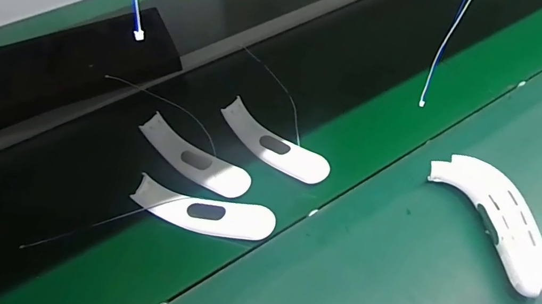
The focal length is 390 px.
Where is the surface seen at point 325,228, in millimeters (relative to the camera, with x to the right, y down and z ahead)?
(76, 109, 551)

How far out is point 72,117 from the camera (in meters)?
0.72

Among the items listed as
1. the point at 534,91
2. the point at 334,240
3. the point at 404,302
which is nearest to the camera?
the point at 404,302

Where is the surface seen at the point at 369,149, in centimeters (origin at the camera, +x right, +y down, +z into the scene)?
(15.9, -0.5, 62.7)

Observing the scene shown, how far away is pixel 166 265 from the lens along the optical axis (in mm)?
598

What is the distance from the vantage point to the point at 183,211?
0.56 m

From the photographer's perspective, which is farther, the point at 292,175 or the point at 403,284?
the point at 292,175

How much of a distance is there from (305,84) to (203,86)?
26.3 centimetres

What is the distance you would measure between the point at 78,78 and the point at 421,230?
693 millimetres

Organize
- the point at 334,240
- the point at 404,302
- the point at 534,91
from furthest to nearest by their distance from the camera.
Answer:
1. the point at 534,91
2. the point at 334,240
3. the point at 404,302

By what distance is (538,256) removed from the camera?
472mm

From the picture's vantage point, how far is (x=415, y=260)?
0.52 m

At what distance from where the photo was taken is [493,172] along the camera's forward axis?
0.54m

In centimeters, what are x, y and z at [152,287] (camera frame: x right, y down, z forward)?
(-18.0, 20.6, 59.1)

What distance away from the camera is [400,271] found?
20.13 inches

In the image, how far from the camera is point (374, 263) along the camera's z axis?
1.708ft

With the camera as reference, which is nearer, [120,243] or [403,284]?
[403,284]

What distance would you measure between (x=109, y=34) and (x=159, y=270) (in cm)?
47.8

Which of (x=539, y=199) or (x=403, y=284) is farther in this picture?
(x=539, y=199)

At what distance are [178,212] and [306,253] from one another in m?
0.19

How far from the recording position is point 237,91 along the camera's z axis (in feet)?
2.75

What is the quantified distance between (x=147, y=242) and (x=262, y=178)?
198mm

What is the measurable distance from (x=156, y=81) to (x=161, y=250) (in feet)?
1.09
